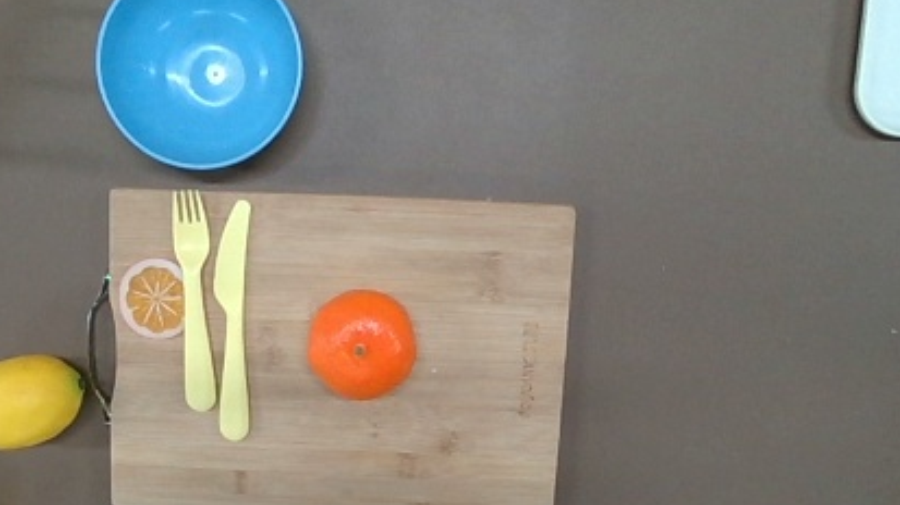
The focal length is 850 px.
Working leftmost-first in the camera view, which should be grasped before the other, the yellow knife at pixel (227, 286) or the orange at pixel (365, 334)?
the yellow knife

If someone looked at this image through the back of the sheet, on which side of the orange at pixel (365, 334) would they see the yellow knife at pixel (227, 286), left or right?
right

